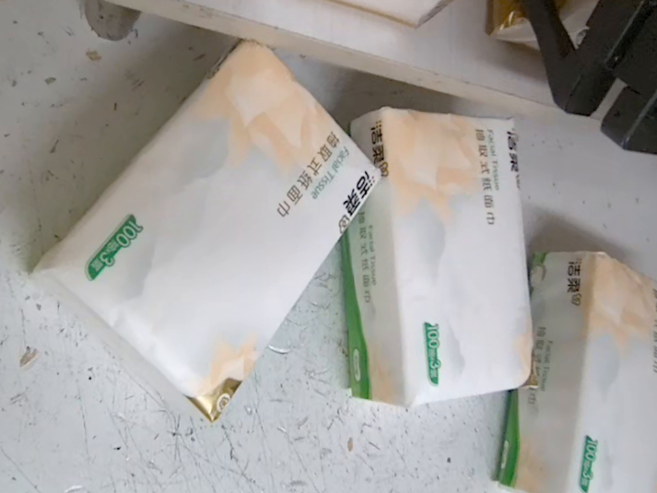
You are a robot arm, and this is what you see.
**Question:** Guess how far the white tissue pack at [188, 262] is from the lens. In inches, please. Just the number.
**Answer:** 9.4

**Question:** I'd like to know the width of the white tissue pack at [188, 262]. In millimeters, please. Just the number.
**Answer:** 85

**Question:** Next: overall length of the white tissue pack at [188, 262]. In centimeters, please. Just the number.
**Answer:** 13.0

